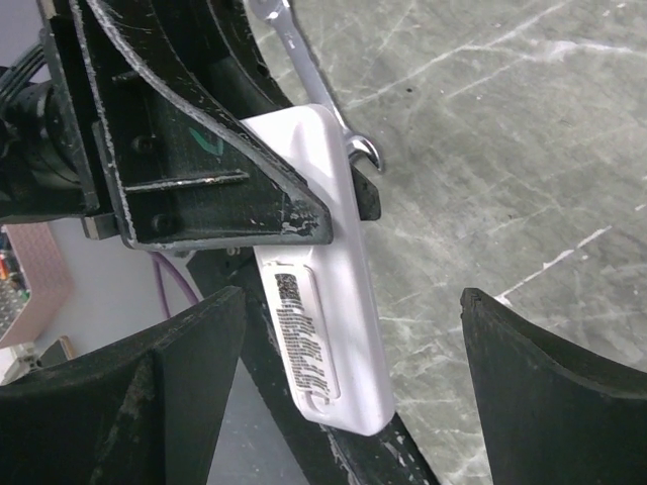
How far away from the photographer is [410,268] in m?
0.348

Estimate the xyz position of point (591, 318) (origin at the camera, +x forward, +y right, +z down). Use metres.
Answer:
(0.274, 0.178, 0.051)

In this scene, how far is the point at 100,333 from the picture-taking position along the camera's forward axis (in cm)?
61.4

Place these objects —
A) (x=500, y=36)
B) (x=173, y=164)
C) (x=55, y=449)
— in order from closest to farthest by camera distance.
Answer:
1. (x=55, y=449)
2. (x=173, y=164)
3. (x=500, y=36)

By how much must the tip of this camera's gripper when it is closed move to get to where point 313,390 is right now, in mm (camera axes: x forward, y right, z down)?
(31, -13, 42)

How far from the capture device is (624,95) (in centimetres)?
25.4

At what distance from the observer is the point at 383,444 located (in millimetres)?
373

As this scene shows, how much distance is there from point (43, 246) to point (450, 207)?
1.892 feet

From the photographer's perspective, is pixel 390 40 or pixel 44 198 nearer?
pixel 44 198

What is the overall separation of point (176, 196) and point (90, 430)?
117 mm

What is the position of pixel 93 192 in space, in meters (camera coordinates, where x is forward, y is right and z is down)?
(0.177, -0.088, -0.019)

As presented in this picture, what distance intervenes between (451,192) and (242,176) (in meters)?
0.212

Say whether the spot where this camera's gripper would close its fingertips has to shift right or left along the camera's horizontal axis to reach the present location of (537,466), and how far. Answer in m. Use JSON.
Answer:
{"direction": "right", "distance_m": 0.030}

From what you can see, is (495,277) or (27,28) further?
(27,28)

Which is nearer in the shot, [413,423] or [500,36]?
[500,36]

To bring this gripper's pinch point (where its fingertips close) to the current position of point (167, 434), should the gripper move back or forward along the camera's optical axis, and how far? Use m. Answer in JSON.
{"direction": "back", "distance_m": 0.053}

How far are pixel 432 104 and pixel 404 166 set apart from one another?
0.167 ft

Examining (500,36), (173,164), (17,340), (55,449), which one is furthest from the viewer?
(17,340)

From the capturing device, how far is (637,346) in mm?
260

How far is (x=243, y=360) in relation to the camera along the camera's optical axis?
0.457m

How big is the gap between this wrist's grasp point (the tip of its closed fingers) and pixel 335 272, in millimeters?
14

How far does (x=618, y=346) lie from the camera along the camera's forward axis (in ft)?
0.873

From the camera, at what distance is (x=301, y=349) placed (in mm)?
176

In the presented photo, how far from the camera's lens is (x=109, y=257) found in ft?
1.916

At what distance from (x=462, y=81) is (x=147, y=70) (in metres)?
0.236

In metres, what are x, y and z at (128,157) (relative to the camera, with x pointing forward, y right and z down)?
(0.168, -0.071, -0.031)

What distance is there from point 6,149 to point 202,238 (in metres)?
0.122
